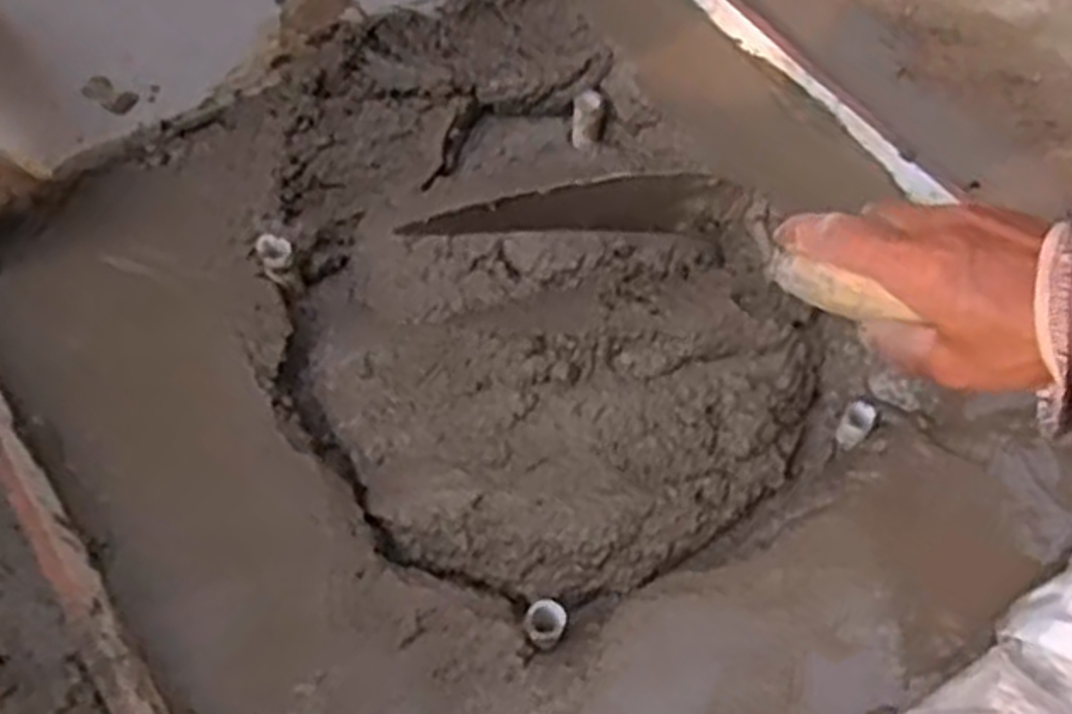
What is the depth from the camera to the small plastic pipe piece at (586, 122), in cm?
69.7
